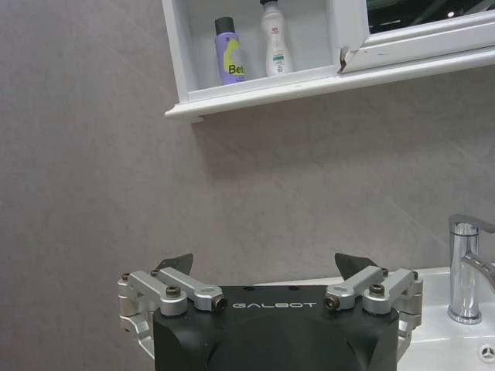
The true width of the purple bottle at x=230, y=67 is 0.04 m.
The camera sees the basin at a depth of 0.50 m.
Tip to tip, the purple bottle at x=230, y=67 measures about 0.11 m.
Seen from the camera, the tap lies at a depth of 0.50 m.
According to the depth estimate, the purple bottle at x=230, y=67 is 0.53 m from the camera.
